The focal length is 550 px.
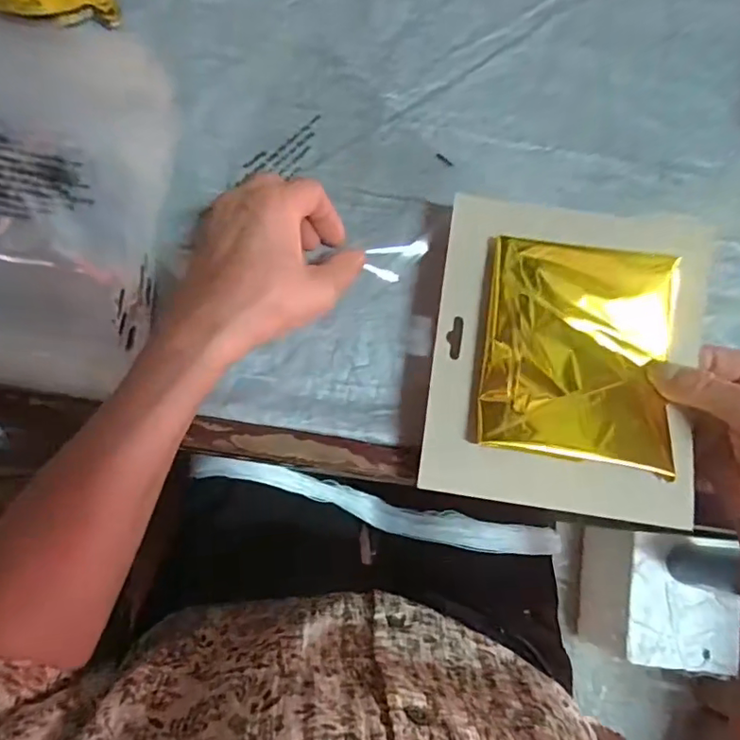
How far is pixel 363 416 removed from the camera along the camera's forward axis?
367mm

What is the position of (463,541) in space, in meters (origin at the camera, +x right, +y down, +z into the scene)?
(0.089, 0.166, 0.522)

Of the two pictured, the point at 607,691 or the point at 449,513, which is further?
the point at 607,691

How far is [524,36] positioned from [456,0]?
5.7 centimetres

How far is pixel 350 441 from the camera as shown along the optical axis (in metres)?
0.358

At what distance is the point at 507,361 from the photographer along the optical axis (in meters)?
0.346

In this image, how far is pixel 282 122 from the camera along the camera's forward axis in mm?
419

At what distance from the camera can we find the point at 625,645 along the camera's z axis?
35.73 inches

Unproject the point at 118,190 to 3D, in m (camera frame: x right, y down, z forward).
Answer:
(-0.173, -0.121, 0.385)

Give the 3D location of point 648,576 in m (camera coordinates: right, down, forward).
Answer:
(0.466, 0.353, 0.932)

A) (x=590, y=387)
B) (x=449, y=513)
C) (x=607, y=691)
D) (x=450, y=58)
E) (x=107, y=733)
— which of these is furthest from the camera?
(x=607, y=691)

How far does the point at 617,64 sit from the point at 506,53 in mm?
84

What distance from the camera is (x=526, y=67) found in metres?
0.453

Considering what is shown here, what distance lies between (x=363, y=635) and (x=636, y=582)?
0.785 metres

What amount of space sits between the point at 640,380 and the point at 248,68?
344mm

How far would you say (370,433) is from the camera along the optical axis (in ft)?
1.188

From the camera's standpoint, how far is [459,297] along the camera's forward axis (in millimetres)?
368

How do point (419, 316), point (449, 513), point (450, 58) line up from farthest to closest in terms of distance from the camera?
point (449, 513) > point (450, 58) > point (419, 316)

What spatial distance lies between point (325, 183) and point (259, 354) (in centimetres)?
13.5

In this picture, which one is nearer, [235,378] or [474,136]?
[235,378]

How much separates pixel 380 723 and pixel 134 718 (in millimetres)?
112

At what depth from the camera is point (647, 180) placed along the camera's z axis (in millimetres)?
440

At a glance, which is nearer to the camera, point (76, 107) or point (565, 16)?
point (76, 107)
